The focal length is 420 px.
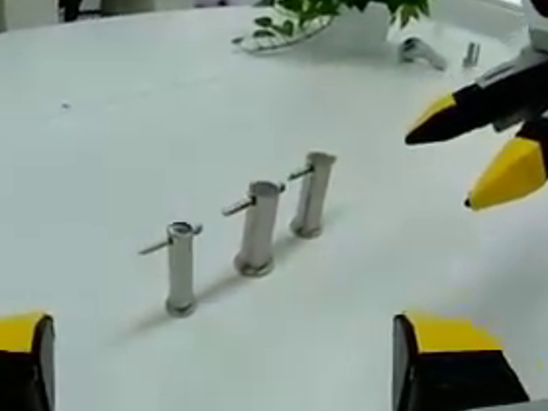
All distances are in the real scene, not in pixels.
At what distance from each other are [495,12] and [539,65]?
7.329ft

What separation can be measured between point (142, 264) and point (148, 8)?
3.256 meters

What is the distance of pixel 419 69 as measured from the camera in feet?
2.787

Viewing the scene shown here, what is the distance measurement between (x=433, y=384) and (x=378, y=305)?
0.199 meters

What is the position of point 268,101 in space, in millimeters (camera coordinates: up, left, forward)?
(145, 7, 569)

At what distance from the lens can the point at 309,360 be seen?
231mm

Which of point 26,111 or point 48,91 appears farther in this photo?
point 48,91

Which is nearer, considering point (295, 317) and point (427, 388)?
point (427, 388)

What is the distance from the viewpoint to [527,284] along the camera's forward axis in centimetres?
29.9

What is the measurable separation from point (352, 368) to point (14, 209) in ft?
0.926

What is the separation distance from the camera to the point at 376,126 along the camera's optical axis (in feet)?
1.765

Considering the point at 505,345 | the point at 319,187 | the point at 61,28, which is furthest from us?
the point at 61,28

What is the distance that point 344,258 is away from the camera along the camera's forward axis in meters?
0.312

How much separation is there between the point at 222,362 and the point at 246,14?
1.205 metres

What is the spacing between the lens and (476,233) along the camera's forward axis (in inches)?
14.02

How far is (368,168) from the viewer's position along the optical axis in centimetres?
43.5

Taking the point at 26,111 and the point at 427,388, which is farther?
the point at 26,111

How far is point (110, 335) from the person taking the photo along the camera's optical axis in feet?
0.730

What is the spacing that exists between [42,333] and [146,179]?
28.9cm

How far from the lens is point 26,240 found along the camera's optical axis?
0.888 ft

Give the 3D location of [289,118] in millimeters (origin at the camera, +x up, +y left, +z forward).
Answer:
(110, -21, 524)

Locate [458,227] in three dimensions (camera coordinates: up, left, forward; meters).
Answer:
(-0.025, -0.172, 0.361)

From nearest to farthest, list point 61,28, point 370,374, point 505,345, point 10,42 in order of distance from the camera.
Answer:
point 370,374 → point 505,345 → point 10,42 → point 61,28
